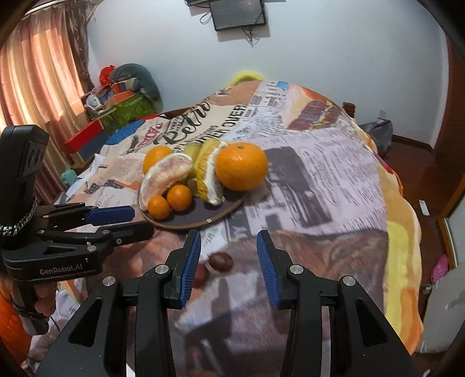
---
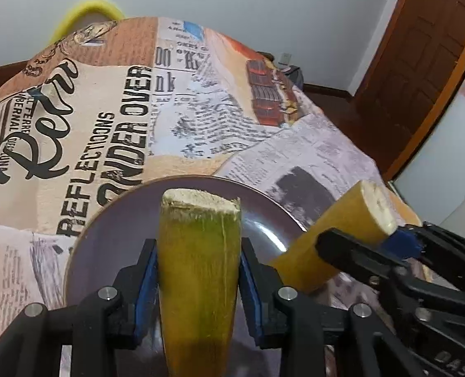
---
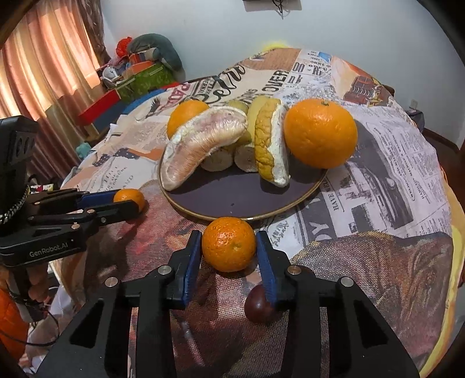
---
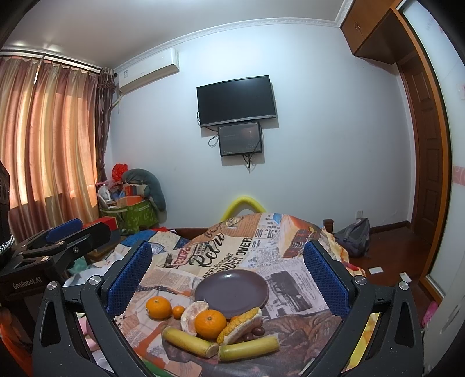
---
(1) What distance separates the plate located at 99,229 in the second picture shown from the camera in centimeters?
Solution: 16.4
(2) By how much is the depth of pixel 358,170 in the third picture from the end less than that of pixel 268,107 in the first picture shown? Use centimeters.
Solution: 16.8
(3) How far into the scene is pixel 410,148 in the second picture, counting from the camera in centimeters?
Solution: 109.6
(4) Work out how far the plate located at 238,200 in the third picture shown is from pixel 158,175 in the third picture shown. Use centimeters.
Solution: 9.2
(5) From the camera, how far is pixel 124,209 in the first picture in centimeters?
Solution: 17.9
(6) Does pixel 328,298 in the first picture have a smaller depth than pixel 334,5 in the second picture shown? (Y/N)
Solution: Y.
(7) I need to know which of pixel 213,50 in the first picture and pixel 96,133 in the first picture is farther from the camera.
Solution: pixel 213,50 in the first picture
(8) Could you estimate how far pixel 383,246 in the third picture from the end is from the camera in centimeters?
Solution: 13.8
